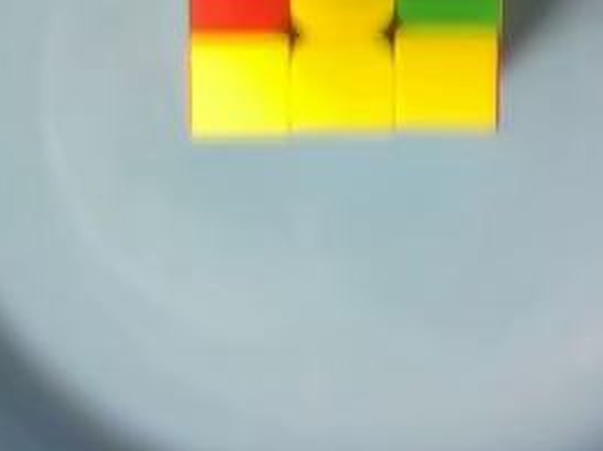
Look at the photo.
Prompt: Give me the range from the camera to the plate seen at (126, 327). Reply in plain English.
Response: Roughly 31.4 cm from the viewpoint.

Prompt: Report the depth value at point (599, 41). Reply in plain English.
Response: It's about 30.4 cm away.

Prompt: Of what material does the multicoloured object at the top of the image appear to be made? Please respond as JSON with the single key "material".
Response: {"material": "plastic"}

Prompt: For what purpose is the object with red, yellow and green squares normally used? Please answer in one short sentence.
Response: It is normally used as a puzzle that is solved by turning its layers until each face shows a single colour.

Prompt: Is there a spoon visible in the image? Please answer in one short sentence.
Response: No, there is no spoon visible in the image.

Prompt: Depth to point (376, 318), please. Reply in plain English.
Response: It's 31.6 cm away.

